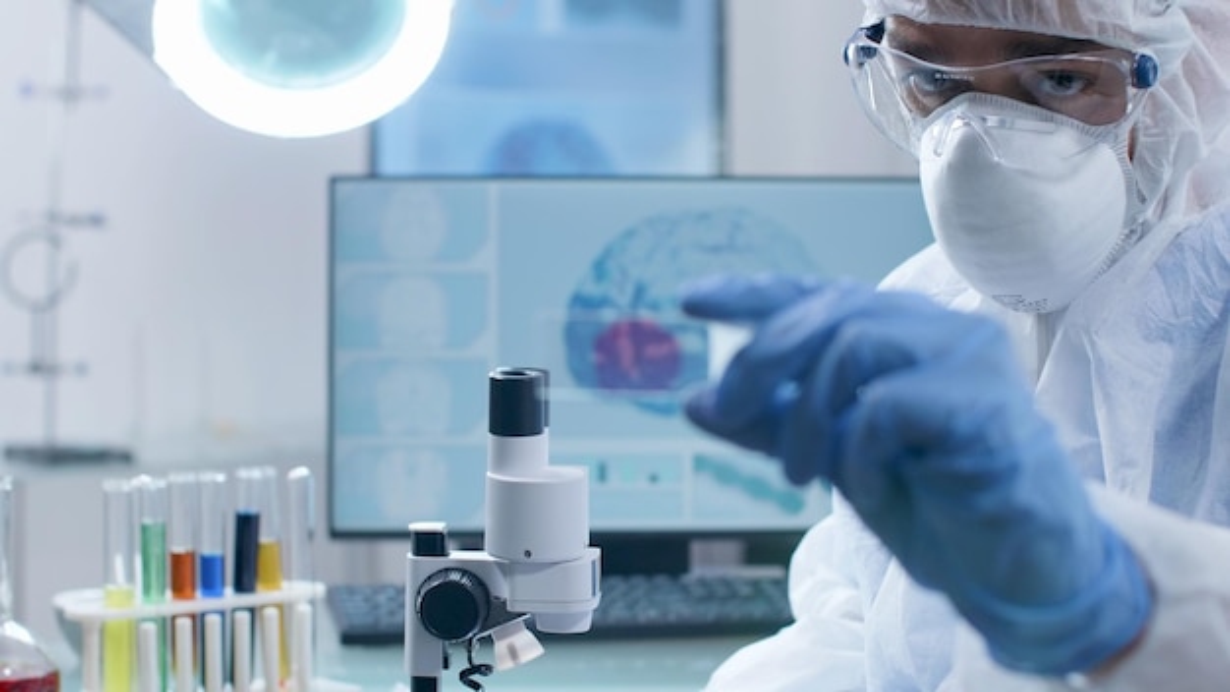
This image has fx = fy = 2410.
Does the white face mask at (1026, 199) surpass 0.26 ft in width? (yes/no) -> Yes.
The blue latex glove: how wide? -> 0.3 ft.
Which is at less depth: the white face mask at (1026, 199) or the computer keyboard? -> The white face mask.
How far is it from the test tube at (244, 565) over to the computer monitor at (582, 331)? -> 1.4 ft.
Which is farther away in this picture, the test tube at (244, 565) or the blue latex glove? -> The test tube.
